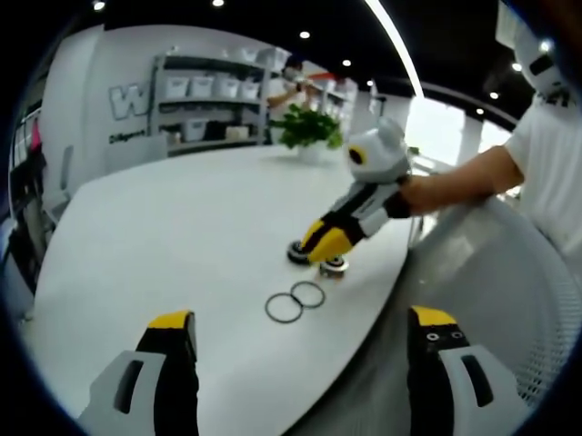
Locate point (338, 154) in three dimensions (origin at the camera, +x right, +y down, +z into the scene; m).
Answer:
(0.319, -0.532, 1.405)

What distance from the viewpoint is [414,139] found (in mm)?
3934

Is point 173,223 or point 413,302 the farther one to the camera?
point 173,223

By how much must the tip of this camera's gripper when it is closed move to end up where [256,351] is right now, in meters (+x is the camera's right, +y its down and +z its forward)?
(-0.044, 0.069, 0.044)

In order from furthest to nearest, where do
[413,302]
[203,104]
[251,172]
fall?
[203,104], [251,172], [413,302]

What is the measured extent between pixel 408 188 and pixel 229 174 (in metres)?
0.603

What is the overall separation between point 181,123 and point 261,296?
2581mm

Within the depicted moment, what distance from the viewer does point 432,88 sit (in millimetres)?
2802

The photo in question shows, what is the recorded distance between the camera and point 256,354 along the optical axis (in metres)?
0.157

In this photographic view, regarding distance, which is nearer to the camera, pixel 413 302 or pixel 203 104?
pixel 413 302

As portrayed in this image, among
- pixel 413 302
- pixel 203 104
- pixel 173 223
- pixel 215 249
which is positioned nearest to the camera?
pixel 413 302

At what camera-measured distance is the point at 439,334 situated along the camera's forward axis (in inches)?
2.53

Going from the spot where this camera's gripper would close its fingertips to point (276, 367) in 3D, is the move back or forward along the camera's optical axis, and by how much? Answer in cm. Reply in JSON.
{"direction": "forward", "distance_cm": 3.2}

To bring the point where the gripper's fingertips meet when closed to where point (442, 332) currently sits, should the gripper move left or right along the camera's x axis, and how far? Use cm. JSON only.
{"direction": "right", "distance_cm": 6.9}

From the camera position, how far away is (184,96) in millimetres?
1463

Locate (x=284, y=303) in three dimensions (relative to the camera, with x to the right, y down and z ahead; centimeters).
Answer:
(-1.6, 9.7, 22.0)

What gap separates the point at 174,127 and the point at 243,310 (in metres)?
2.722

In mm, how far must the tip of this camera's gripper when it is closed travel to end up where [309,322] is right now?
100

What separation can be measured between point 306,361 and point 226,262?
0.180 m

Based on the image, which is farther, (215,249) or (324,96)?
(324,96)

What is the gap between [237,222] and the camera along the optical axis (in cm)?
37.6

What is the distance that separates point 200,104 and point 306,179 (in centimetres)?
227.4

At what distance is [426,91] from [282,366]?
18.890 feet

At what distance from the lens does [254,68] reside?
188.4 centimetres

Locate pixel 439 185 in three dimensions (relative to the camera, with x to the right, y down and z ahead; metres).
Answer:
(0.197, -0.053, 0.212)

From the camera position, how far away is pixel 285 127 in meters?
0.889

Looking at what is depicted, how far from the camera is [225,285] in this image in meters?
0.231
